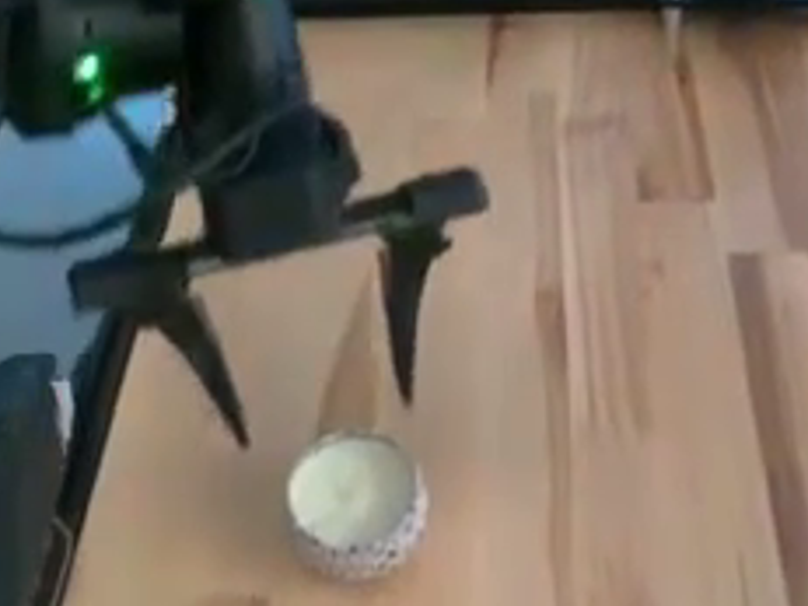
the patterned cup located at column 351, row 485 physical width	6.0cm
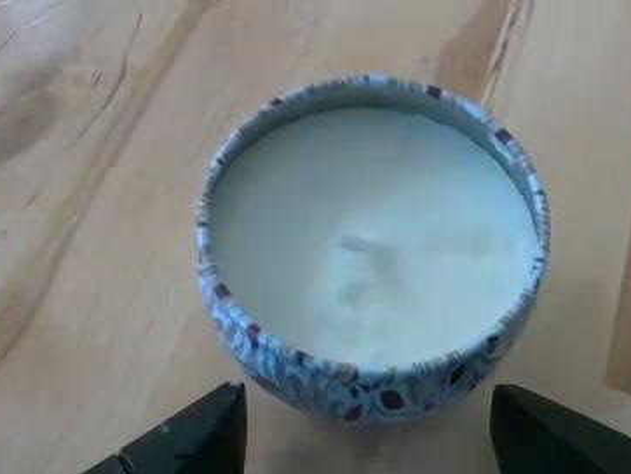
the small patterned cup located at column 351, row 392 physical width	5.3cm
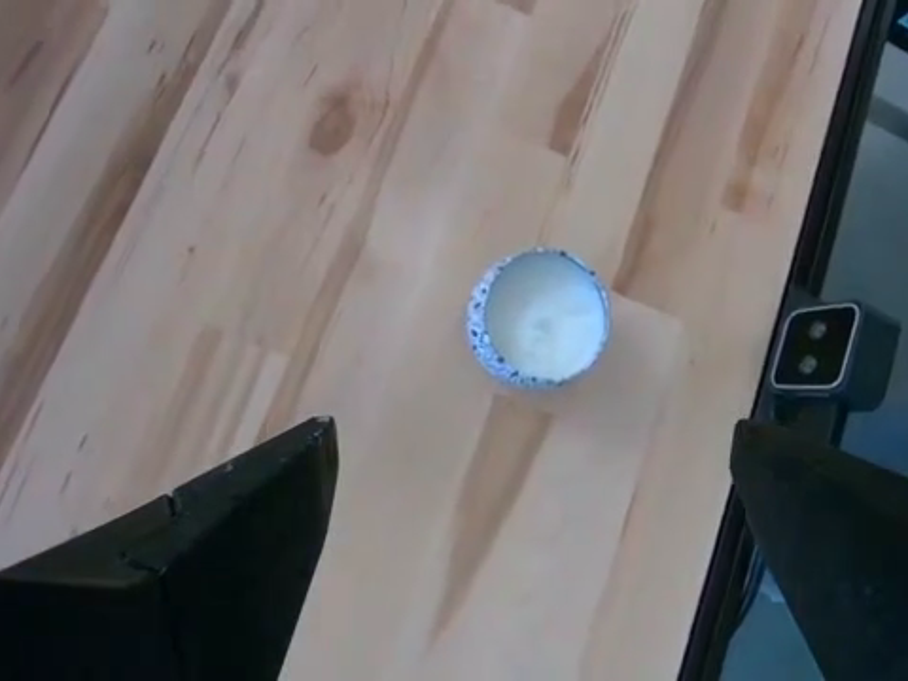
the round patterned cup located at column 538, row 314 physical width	6.6cm
